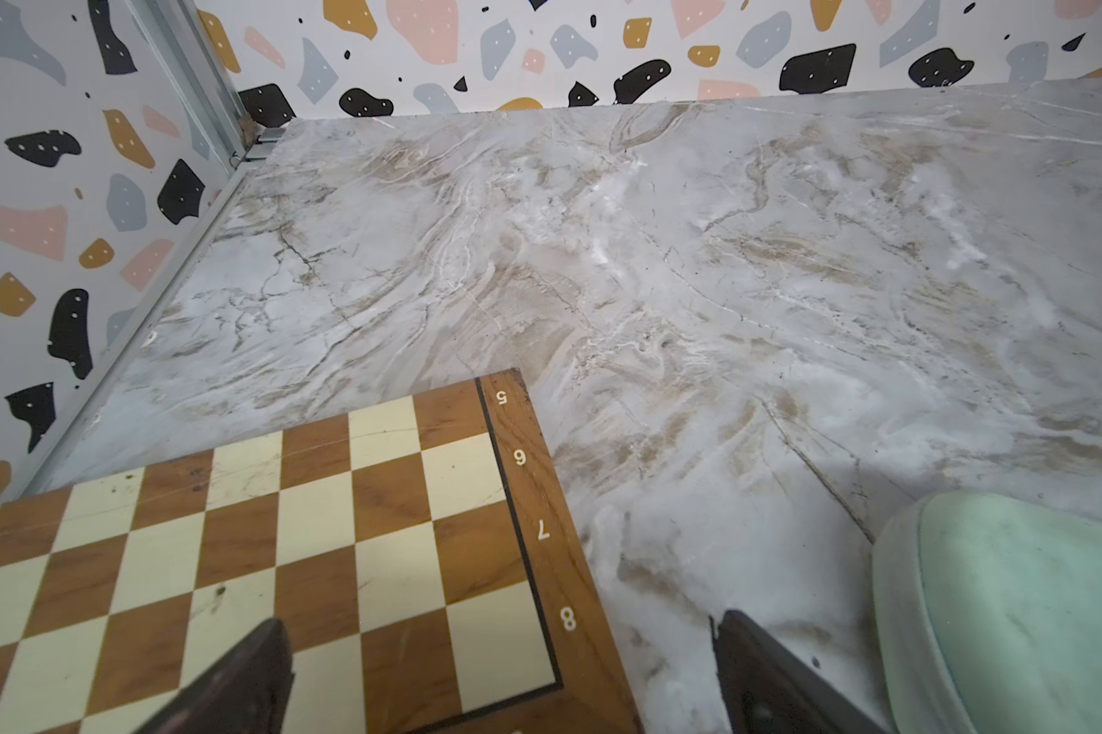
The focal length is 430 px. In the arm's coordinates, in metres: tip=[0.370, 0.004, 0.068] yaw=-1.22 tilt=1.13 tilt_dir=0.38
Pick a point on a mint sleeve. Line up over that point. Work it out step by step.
Mint sleeve: pixel (1009, 624)
Where the gripper would land: (512, 657)
Offset right in the image ≈ 0.127 m
Offset up in the image ≈ 0.005 m
Image right, in the arm's axes = (cos(yaw), sin(yaw)) = (cos(-1.22), sin(-1.22)) = (0.344, -0.939)
Image up, in the arm's axes = (-sin(yaw), cos(yaw)) = (0.939, 0.344)
Move = offset right × image right + offset up × image up = 0.127 × (0.344, -0.939) + 0.005 × (0.939, 0.344) = (0.048, -0.118) m
New position = tip + move = (0.370, 0.004) + (0.048, -0.118) = (0.418, -0.114) m
Length of the move = √(0.048² + (-0.118)²) = 0.127 m
Already lined up (within 0.02 m)? 0.127 ≥ 0.02, so no
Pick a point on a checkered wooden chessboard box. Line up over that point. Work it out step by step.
Checkered wooden chessboard box: pixel (235, 558)
Where the gripper would land: (512, 657)
Offset right in the image ≈ -0.090 m
Offset up in the image ≈ 0.028 m
Image right, in the arm's axes = (cos(yaw), sin(yaw)) = (cos(-1.22), sin(-1.22)) = (0.344, -0.939)
Image up, in the arm's axes = (-sin(yaw), cos(yaw)) = (0.939, 0.344)
Move = offset right × image right + offset up × image up = -0.090 × (0.344, -0.939) + 0.028 × (0.939, 0.344) = (-0.005, 0.094) m
New position = tip + move = (0.370, 0.004) + (-0.005, 0.094) = (0.365, 0.098) m
Length of the move = √((-0.005)² + 0.094²) = 0.094 m
Already lined up (within 0.02 m)? 0.094 ≥ 0.02, so no
